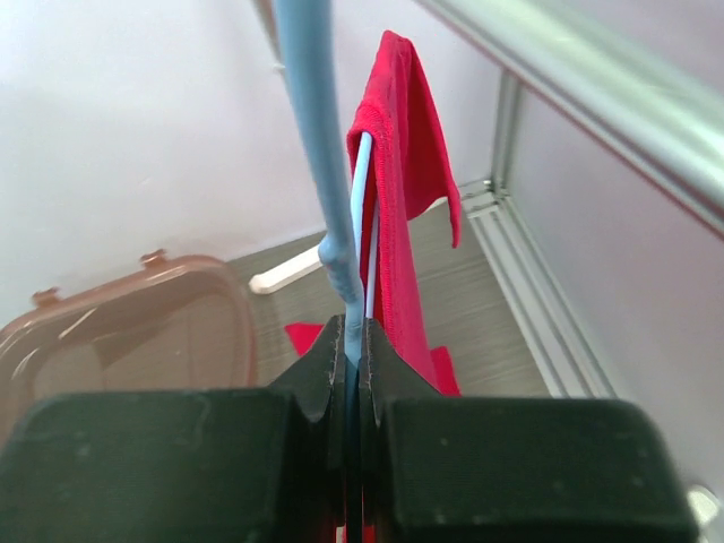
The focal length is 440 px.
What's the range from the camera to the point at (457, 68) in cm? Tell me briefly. The depth of the point at (457, 68) is 58 cm.
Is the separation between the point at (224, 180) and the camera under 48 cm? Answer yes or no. No
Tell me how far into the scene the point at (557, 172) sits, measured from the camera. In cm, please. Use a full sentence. From the viewpoint of this photo, the point at (557, 172) is 60 cm away.
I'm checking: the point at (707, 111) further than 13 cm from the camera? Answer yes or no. No
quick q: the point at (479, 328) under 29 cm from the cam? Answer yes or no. No
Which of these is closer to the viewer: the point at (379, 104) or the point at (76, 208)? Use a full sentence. When the point at (379, 104) and the point at (76, 208) are compared by distance to the camera, the closer is the point at (379, 104).
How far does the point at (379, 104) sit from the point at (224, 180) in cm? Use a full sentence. The point at (224, 180) and the point at (379, 104) sit about 51 cm from each other.
